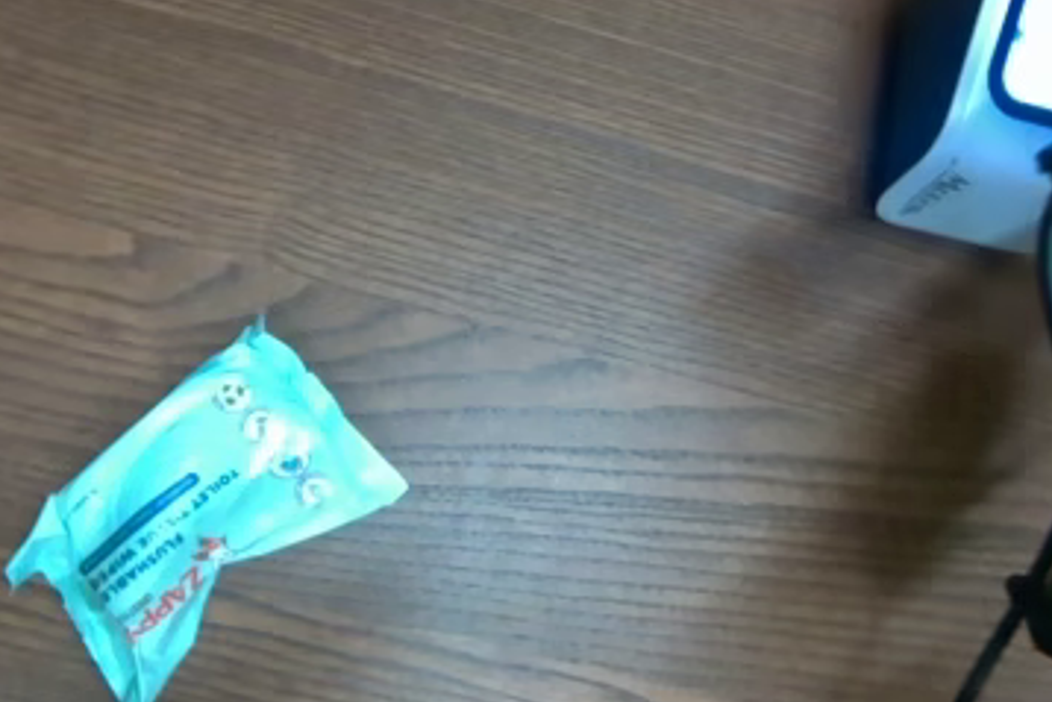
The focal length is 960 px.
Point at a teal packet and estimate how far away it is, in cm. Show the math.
Location: (204, 512)
Edge pixels: (73, 625), (337, 400)
Apparent span = √((337 − 73)² + (625 − 400)²) = 347 px
Physical span ≈ 12.0 cm
Distance from the camera = focal length × physical span ÷ apparent span = 960 × 12.0 ÷ 347 = 33.2 cm
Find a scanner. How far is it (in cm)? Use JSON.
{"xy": [977, 101], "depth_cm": 34.4}
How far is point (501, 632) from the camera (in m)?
0.365
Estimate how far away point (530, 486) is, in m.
0.372
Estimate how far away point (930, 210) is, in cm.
38.8
